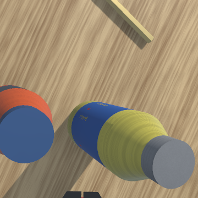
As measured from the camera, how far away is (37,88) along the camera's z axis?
27.2 centimetres

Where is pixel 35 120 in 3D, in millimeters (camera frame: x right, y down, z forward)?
(-34, 12, 142)

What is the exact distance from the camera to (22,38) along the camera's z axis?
0.860 feet

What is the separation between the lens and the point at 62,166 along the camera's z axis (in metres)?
0.289

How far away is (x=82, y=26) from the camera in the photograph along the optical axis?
28.5cm

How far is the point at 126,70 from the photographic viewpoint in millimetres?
308

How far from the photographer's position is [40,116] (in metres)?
0.143

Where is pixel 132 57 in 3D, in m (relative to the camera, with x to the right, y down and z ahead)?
(0.038, -0.047, 0.310)

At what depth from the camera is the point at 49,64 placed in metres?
0.274

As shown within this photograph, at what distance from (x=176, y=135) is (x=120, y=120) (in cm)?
16.6

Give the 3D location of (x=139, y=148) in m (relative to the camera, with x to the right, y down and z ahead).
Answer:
(0.026, 0.032, 0.178)

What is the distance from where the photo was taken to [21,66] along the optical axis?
0.866ft

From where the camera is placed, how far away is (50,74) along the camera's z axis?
27.6 centimetres
